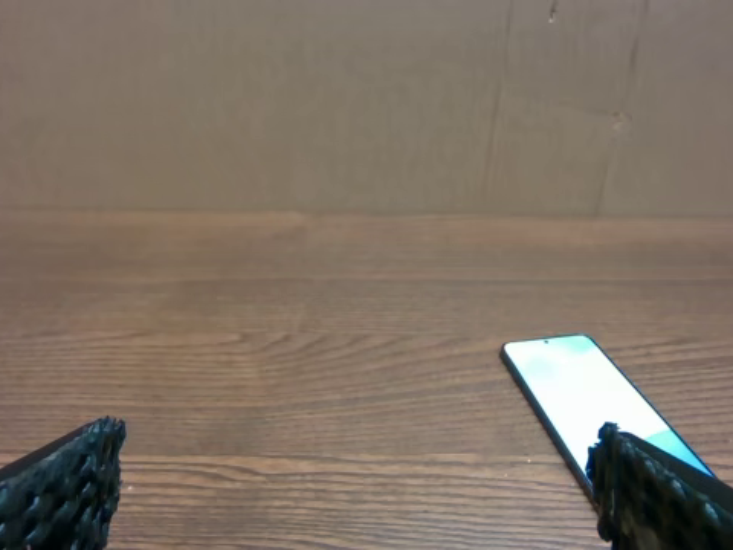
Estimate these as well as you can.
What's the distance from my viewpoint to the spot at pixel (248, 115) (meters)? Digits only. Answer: 0.556
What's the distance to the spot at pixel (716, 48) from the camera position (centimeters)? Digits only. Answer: 53.4
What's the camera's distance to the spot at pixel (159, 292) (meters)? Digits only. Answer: 0.445
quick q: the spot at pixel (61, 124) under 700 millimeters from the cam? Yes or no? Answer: Yes
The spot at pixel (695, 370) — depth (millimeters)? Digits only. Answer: 371
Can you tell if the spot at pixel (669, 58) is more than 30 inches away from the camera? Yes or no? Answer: No
